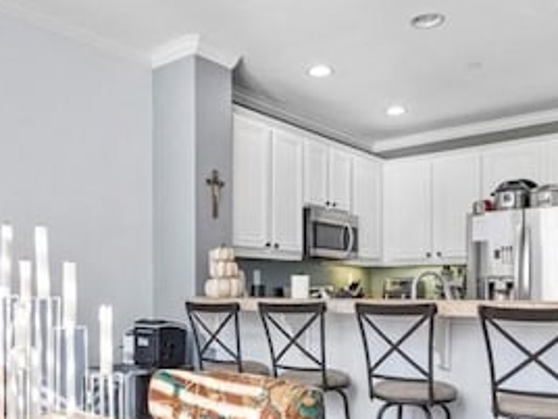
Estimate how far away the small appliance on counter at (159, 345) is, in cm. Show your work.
Endpoints: (131, 344), (188, 344)
Real size: about 33.2 cm
Size in the image = 188 - 131 = 57 px
Focal length: about 610 px
Depth = focal length * real size / size in the image = 610 * 33.2 / 57 = 355.3 cm
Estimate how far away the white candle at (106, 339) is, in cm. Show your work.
Endpoints: (105, 304), (107, 374)
Real size: about 14.2 cm
Size in the image = sqrt((107 - 105)^2 + (374 - 304)^2) = 70 px
Depth = focal length * real size / size in the image = 610 * 14.2 / 70 = 123.7 cm
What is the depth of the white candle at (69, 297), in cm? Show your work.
Endpoints: (69, 261), (69, 326)
Real size: about 13.0 cm
Size in the image = 326 - 261 = 65 px
Depth = focal length * real size / size in the image = 610 * 13.0 / 65 = 122.0 cm
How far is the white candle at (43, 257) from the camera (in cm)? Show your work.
Endpoints: (41, 225), (43, 298)
Real size: about 15.5 cm
Size in the image = sqrt((43 - 41)^2 + (298 - 225)^2) = 73 px
Depth = focal length * real size / size in the image = 610 * 15.5 / 73 = 129.5 cm
